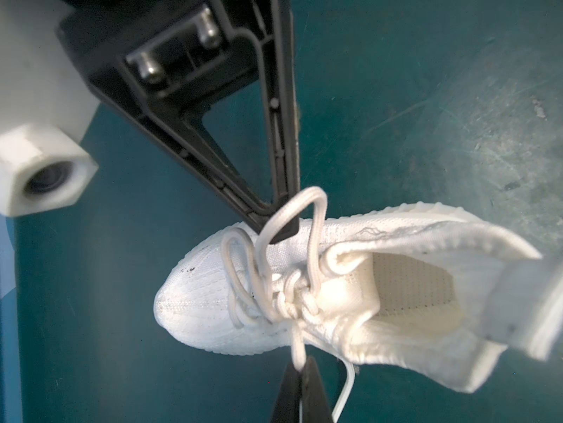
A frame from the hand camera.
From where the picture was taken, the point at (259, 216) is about 10 cm away.
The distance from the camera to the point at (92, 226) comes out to 30 cm.
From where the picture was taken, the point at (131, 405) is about 24 cm away.
